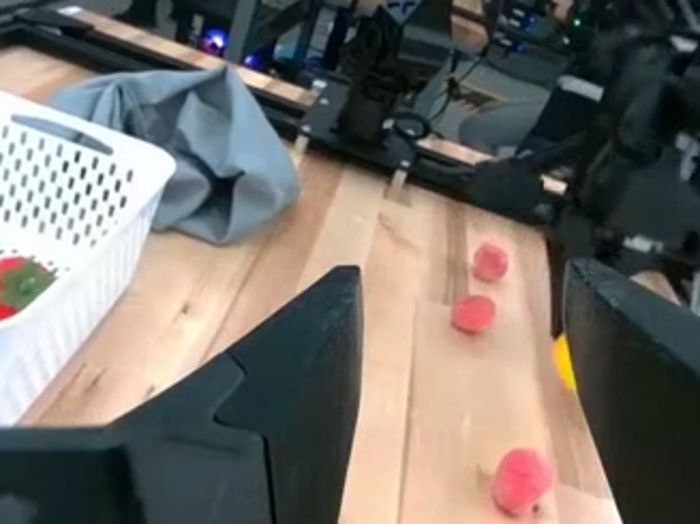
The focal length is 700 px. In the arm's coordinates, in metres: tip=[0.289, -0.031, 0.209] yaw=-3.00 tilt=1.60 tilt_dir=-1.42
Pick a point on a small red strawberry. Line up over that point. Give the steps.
Small red strawberry: pixel (11, 283)
Spot straight below the gripper: below the image
Gap right in the image ≈ -0.148 m
Gap up in the image ≈ 0.208 m
Image right, in the arm's axes = (cos(yaw), sin(yaw)) = (cos(-3.00), sin(-3.00)) = (-0.990, -0.141)
Image up, in the arm's axes = (-sin(yaw), cos(yaw)) = (0.141, -0.990)
Move = gap right * image right + gap up * image up = -0.148 * (-0.990, -0.141) + 0.208 * (0.141, -0.990) = (0.176, -0.185) m
New position = tip + move = (0.289, -0.031) + (0.176, -0.185) = (0.465, -0.216) m
Distance to move = sqrt(0.176^2 + (-0.185)^2) = 0.255 m
Lined up before the move (within 0.02 m)? 0.255 >= 0.02, so no
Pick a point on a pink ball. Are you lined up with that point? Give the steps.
Pink ball: pixel (525, 475)
Spot straight below the gripper: below the image
Gap right in the image ≈ 0.131 m
Gap up in the image ≈ 0.198 m
Image right, in the arm's axes = (cos(yaw), sin(yaw)) = (cos(-3.00), sin(-3.00)) = (-0.990, -0.141)
Image up, in the arm's axes = (-sin(yaw), cos(yaw)) = (0.141, -0.990)
Move = gap right * image right + gap up * image up = 0.131 * (-0.990, -0.141) + 0.198 * (0.141, -0.990) = (-0.102, -0.214) m
New position = tip + move = (0.289, -0.031) + (-0.102, -0.214) = (0.187, -0.245) m
Distance to move = sqrt((-0.102)^2 + (-0.214)^2) = 0.237 m
Lined up (within 0.02 m)? 0.237 >= 0.02, so no
